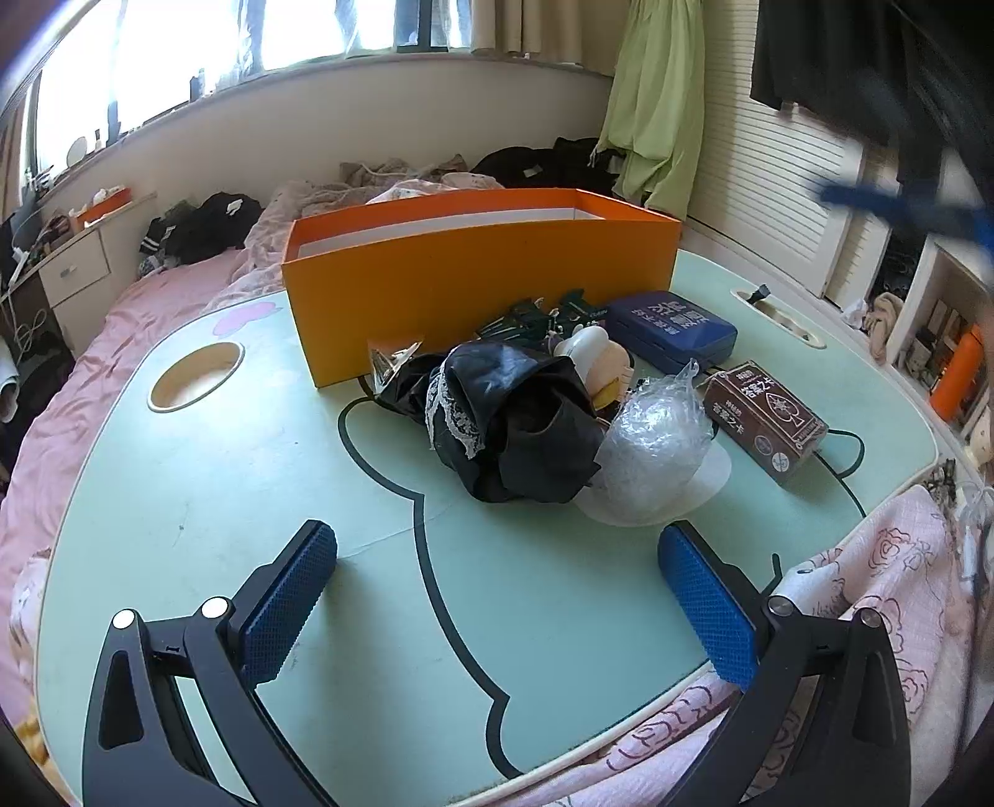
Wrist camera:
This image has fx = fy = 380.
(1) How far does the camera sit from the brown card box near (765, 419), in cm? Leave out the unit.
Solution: 13.3
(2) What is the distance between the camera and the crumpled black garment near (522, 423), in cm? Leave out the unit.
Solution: 10.7
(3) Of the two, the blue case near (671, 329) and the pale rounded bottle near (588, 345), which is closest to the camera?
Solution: pale rounded bottle
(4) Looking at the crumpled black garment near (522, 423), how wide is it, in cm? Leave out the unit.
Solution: 5.9
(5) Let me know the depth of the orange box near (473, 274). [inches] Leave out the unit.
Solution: 6.8
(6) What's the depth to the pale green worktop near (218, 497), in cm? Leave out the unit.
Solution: 12.7
